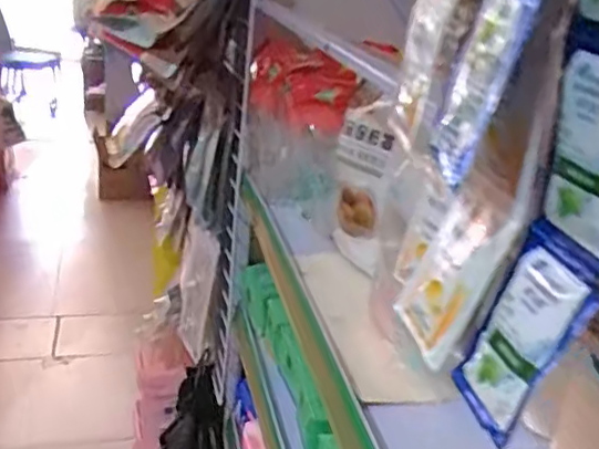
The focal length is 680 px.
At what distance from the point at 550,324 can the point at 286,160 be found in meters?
0.714

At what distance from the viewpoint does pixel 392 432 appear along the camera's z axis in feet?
1.748

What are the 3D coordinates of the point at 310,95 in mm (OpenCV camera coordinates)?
(14, -162, 855)

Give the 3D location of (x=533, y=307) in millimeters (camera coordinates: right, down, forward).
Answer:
(80, 29, 229)

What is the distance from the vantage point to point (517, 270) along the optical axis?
0.784 ft

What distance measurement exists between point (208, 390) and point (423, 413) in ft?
2.512

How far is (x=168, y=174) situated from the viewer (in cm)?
136.0

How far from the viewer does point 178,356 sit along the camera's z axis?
1.646m

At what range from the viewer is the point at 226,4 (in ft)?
3.380

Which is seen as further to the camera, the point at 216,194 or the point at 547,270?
the point at 216,194

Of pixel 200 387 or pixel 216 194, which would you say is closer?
pixel 216 194

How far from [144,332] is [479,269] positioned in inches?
57.25

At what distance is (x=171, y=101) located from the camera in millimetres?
1190

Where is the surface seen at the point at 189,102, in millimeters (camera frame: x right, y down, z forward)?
(-184, -206, 1156)

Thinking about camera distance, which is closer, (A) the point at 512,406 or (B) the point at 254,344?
(A) the point at 512,406

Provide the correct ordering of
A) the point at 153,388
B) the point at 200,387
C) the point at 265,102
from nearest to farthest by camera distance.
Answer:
the point at 265,102 → the point at 200,387 → the point at 153,388

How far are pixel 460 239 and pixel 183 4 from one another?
687 mm

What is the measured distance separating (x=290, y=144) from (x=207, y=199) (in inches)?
8.76

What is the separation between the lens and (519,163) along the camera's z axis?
0.785ft

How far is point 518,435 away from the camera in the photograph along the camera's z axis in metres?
0.522

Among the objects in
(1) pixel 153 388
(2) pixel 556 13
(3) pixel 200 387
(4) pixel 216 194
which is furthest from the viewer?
(1) pixel 153 388

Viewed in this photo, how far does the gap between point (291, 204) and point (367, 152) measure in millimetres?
226
